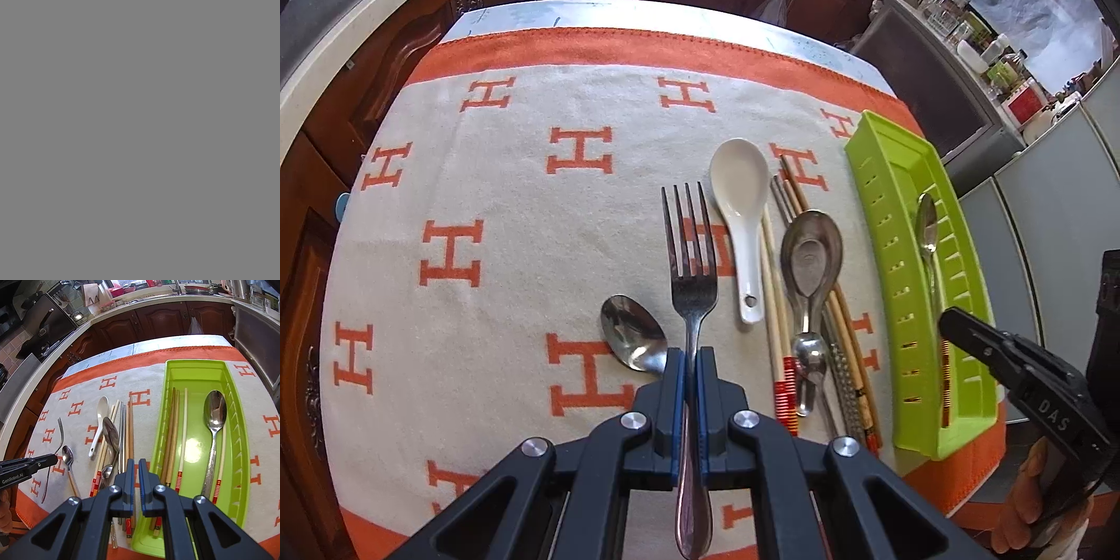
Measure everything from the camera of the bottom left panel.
Query: How far off is the lime-green plastic tray near (239,417) from whoever took this picture?
Result: 5.5 inches.
Query: Please report the distance between the lens and point (233,370).
Result: 9.2 inches.
Query: need distance the large steel serving spoon near (215,417) to the lime-green plastic tray near (239,417)
Result: 1.6 inches.
Query: how far is it point (236,453) to point (173,446)
Result: 3.7 inches.
Query: Which one is closer to the lens, point (236,453) or the large steel serving spoon near (215,417), in this image?
Result: Point (236,453).
Query: Am I right that point (129,358) is closer to the camera than point (126,394), or not? Return a boolean.
Result: False
Query: Please tell me the depth of point (173,446) as seen from the camera.
Result: 7.2 inches.
